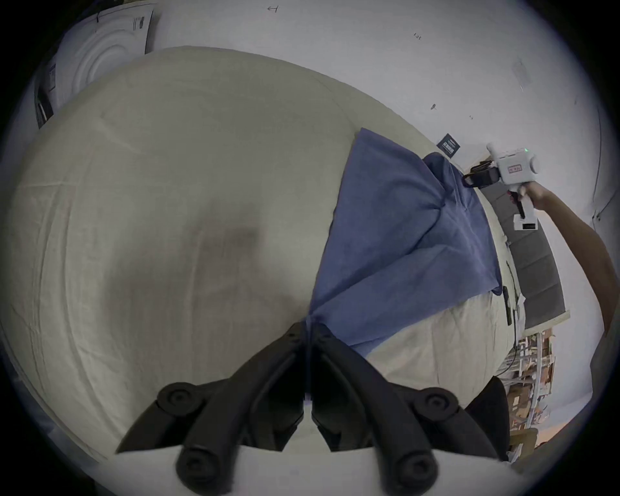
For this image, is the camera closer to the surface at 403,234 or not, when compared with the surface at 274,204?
nope
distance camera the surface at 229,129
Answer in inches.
6.4 inches
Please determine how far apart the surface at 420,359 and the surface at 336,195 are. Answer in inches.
7.5 inches
